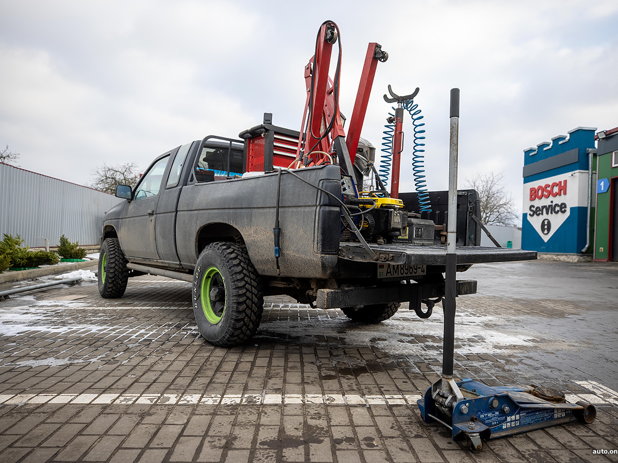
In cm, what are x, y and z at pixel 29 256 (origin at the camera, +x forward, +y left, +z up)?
(1016, 712, -64)

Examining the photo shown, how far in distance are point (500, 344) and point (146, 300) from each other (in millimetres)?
5350

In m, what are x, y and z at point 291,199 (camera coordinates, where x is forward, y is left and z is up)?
(3.29, 0.14, 0.26)

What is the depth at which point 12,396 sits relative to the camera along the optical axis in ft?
8.76

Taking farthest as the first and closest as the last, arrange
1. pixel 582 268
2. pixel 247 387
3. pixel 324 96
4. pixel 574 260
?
pixel 574 260 → pixel 582 268 → pixel 324 96 → pixel 247 387

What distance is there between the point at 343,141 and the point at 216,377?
291 centimetres

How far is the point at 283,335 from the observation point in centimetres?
450

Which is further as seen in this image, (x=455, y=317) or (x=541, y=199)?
(x=541, y=199)

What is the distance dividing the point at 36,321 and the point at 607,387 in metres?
5.93

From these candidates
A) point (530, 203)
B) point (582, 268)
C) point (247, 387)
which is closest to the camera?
point (247, 387)

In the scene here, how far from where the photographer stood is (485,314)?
6.14 metres

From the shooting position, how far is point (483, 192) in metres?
41.7

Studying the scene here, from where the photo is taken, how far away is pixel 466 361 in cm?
367

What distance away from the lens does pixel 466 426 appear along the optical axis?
7.00 feet

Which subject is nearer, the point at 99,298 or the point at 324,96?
the point at 324,96

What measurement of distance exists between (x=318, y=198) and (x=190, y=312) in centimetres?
352

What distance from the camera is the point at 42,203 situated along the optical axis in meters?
14.5

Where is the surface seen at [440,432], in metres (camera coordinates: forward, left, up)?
(2.34, -0.76, -1.17)

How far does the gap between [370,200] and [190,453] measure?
2.46 m

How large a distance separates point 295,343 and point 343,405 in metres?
1.57

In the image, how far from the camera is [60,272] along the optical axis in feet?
36.3

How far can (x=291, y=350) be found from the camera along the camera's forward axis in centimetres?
389

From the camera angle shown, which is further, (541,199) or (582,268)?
(541,199)
